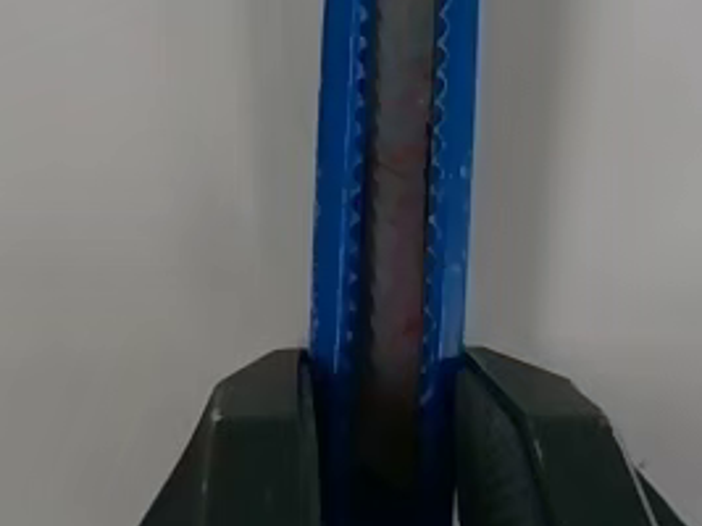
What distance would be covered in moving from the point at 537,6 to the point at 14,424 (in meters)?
0.07

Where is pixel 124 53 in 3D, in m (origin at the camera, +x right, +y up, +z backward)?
(-0.022, 0.021, -0.102)

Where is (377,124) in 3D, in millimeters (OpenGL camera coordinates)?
(2, 12, -94)

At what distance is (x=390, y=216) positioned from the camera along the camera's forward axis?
0.09 meters

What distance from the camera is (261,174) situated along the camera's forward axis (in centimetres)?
10.0

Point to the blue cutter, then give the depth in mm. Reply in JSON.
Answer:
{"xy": [395, 185], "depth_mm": 94}

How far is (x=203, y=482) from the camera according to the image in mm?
70

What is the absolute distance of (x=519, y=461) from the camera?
75 millimetres

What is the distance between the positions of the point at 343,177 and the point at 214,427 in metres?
0.03

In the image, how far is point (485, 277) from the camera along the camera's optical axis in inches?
3.91

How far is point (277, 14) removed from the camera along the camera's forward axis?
10.1cm

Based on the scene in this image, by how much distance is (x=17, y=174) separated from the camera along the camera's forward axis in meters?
0.10

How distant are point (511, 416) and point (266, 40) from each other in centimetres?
4.5

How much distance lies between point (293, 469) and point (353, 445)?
0.073 ft

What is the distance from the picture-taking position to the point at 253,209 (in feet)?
0.33
